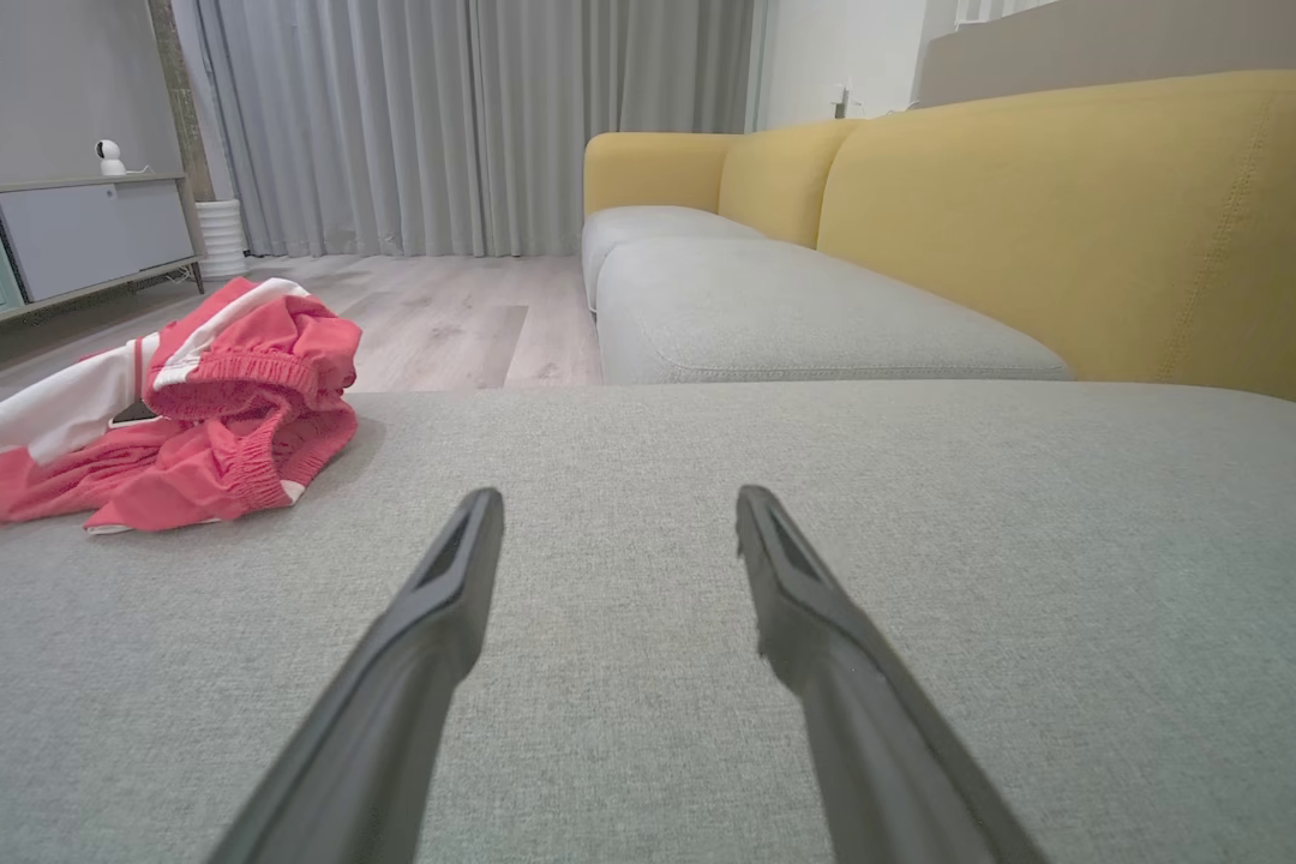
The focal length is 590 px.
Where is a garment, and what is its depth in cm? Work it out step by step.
Location: (251, 370)
Edges: (20, 520), (358, 341)
Apparent span = √((358 − 20)² + (520 − 341)²) = 382 px
Real span ≈ 21.8 cm
Depth = focal length × real span / apparent span = 590 × 21.8 / 382 = 33.7 cm
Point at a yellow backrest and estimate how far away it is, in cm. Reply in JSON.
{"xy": [1147, 217], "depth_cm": 67.0}
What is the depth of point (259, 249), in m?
3.608
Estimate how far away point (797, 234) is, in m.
1.755
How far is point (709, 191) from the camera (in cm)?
274.2
